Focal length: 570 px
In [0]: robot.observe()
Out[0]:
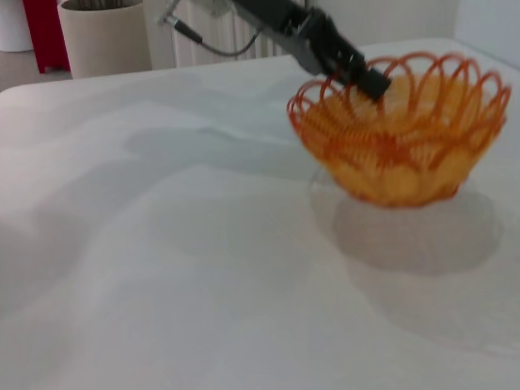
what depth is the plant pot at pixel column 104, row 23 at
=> Around 1979 mm.
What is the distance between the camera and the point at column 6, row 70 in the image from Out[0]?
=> That's 3031 mm.
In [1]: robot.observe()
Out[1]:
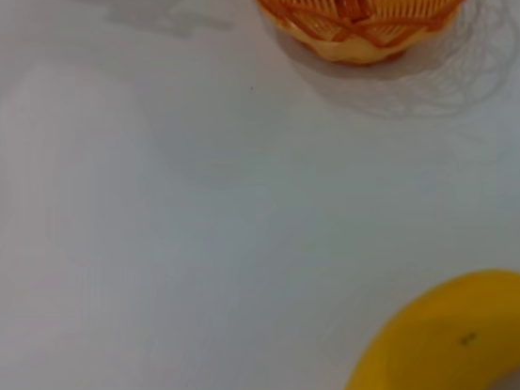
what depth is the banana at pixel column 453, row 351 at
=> That's 194 mm.
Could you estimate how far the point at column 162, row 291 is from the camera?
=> It's roughly 237 mm from the lens.
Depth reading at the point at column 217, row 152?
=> Close to 273 mm.
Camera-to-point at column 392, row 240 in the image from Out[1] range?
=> Somewhere near 236 mm.
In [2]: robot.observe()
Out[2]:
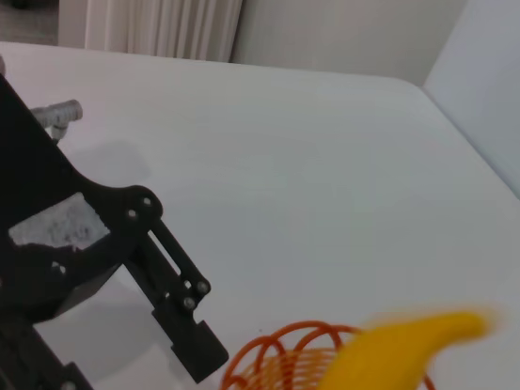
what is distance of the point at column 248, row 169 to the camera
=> Approximately 431 mm.
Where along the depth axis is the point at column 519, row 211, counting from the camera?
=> 475 mm.
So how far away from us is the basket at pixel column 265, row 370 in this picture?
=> I'd say 267 mm.
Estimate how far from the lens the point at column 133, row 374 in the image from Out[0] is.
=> 288 mm or so.
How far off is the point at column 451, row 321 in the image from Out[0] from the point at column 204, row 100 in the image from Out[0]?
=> Around 391 mm, point to point.
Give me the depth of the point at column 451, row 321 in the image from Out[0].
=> Close to 310 mm.
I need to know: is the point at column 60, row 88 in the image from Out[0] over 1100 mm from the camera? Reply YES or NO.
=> NO.
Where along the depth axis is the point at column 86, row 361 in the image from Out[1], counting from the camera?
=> Around 225 mm.
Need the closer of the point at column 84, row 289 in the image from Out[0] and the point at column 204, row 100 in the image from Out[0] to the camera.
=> Going with the point at column 84, row 289 in the image from Out[0].
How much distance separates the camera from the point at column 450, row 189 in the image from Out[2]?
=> It's roughly 477 mm from the lens.
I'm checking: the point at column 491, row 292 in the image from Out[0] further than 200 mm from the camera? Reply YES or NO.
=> YES.
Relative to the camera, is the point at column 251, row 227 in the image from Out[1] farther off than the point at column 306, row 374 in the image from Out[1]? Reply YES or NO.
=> YES.
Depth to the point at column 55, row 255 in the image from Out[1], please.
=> The depth is 254 mm.
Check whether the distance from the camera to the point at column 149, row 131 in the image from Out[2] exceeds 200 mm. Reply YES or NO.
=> YES.
